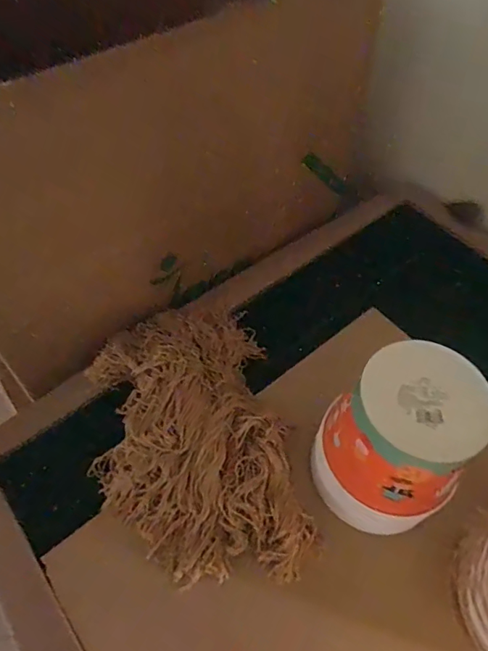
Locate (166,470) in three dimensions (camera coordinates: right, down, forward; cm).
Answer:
(-9.5, 17.7, 59.3)

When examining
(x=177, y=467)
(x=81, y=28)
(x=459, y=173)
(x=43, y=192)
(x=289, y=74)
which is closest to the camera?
(x=81, y=28)

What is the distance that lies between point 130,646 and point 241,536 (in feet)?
0.558

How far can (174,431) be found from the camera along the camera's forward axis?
60.5 cm

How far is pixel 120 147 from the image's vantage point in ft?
1.810

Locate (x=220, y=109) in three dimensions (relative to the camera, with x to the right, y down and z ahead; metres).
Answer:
(-0.032, -0.291, 0.650)

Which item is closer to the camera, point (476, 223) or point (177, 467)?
point (177, 467)

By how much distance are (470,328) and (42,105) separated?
0.761m

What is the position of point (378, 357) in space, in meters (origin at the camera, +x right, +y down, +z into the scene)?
(0.136, 0.032, 0.493)

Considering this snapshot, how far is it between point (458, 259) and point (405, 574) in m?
0.533

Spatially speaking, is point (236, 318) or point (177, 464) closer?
point (177, 464)

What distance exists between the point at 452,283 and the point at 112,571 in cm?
70.7

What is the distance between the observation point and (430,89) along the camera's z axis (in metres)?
0.776

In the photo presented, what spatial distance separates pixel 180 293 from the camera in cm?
75.7

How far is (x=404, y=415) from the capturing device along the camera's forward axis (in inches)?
18.37

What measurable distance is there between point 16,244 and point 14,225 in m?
0.022

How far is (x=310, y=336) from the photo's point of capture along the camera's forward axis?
32.00 inches

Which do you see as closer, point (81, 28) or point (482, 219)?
point (81, 28)

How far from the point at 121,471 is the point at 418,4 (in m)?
0.785

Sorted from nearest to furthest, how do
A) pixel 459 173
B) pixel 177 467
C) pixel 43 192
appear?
pixel 43 192
pixel 177 467
pixel 459 173

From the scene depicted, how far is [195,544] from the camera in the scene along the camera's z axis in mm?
574

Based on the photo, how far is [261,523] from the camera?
57.3 cm

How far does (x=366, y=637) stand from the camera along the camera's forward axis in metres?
0.579
